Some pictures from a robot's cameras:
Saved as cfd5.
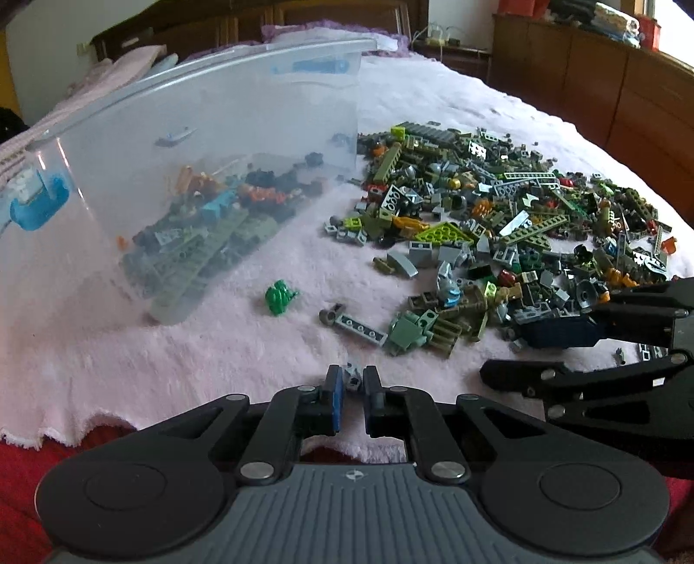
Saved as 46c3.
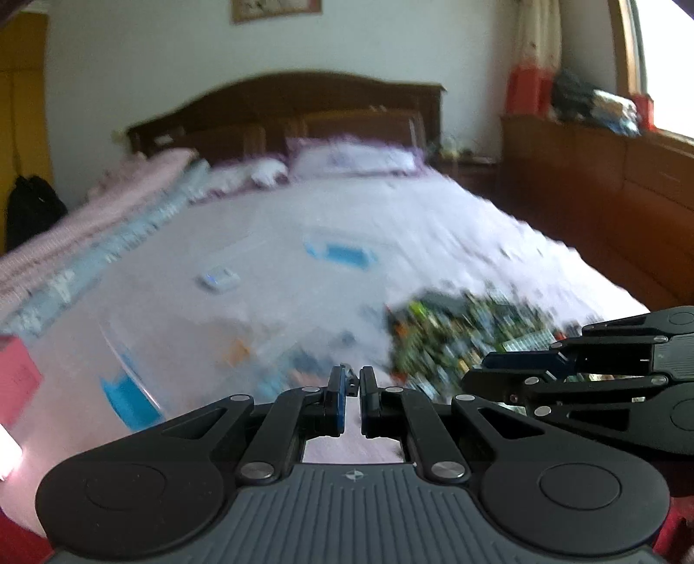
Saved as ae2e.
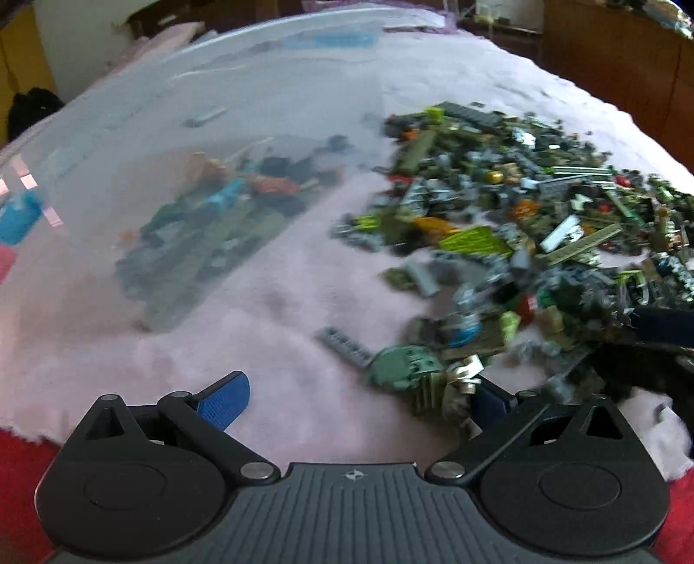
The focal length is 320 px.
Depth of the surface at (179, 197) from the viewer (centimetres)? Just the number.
14.5

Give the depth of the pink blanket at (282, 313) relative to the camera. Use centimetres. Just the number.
18.2

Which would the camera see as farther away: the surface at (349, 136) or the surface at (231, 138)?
surface at (349, 136)

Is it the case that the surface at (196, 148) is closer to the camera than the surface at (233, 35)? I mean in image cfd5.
Yes.

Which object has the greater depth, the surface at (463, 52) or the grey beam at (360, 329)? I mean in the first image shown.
surface at (463, 52)

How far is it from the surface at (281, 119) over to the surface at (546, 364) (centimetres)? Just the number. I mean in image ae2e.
20.2

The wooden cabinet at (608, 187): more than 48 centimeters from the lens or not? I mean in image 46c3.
Yes.

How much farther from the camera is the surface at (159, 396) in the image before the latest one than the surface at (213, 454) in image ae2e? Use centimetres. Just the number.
28.4

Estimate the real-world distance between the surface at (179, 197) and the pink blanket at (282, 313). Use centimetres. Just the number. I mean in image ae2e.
8.6

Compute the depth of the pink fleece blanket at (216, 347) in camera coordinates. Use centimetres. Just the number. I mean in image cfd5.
18.0

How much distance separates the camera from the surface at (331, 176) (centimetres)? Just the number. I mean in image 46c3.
154.9

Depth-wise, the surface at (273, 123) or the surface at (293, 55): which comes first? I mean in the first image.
surface at (293, 55)

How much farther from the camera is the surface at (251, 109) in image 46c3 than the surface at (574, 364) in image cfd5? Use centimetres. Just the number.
150.1

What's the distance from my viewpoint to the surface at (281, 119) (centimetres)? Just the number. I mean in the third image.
16.9

